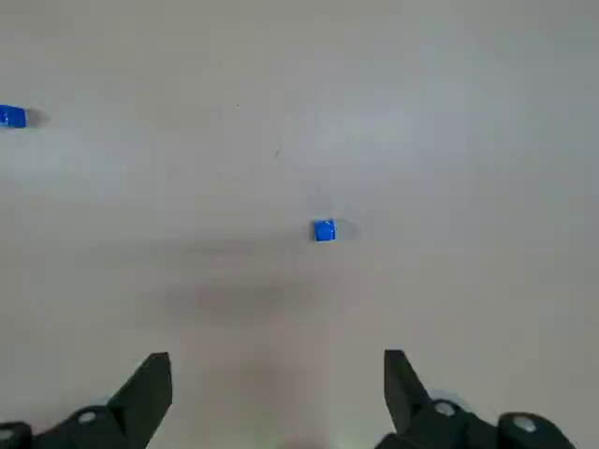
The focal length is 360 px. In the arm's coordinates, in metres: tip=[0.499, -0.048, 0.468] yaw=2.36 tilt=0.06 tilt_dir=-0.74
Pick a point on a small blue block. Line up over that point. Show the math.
Small blue block: pixel (323, 226)
Going straight down, the gripper lands at: (313, 225)
Error right in the picture: about 0.016 m
Error up in the picture: about 0.002 m
Picture right, in the arm's axes = (cos(yaw), sin(yaw)) = (cos(2.36), sin(2.36)) = (-0.710, 0.704)
Picture up, in the arm's axes = (-sin(yaw), cos(yaw)) = (-0.704, -0.710)
Move = error right * picture right + error up * picture up = 0.016 * (-0.710, 0.704) + 0.002 * (-0.704, -0.710) = (-0.013, 0.010) m
New position = tip + move = (0.499, -0.048) + (-0.013, 0.010) = (0.486, -0.038) m
Length of the move = sqrt((-0.013)^2 + 0.010^2) = 0.016 m
Already lined up (within 0.02 m)? 0.016 < 0.02, so yes
